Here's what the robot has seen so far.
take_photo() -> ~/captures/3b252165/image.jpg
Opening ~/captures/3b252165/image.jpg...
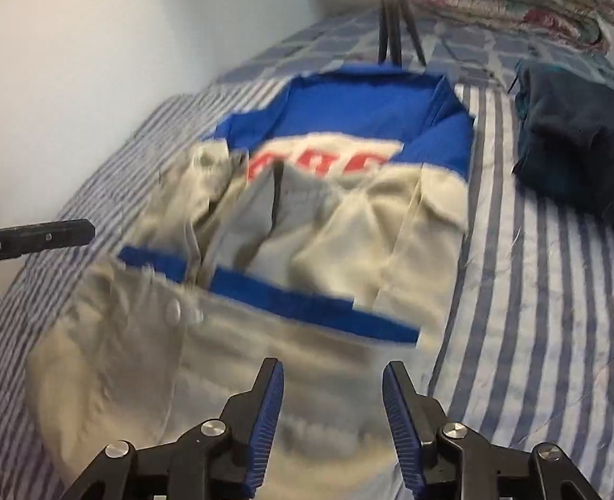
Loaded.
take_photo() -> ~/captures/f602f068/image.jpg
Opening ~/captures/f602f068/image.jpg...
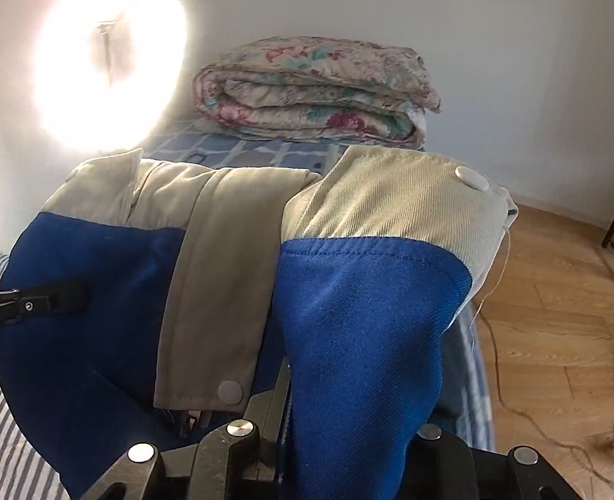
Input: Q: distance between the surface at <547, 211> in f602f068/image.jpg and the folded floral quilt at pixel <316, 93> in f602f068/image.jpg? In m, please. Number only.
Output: 1.50
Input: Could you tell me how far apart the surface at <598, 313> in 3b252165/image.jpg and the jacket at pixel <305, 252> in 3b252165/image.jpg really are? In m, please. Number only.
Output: 0.22
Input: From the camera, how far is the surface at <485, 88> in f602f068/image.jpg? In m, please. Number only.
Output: 1.27
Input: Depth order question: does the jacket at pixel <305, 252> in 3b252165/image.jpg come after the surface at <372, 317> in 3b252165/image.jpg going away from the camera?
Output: Yes.
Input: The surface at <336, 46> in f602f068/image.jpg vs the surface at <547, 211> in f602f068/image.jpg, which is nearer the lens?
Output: surface at <336, 46> in f602f068/image.jpg
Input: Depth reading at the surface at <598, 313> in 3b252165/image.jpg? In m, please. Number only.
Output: 0.16
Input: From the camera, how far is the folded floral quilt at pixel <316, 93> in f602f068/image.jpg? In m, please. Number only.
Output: 0.92
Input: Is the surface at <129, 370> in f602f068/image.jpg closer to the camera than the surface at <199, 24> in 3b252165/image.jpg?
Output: Yes.
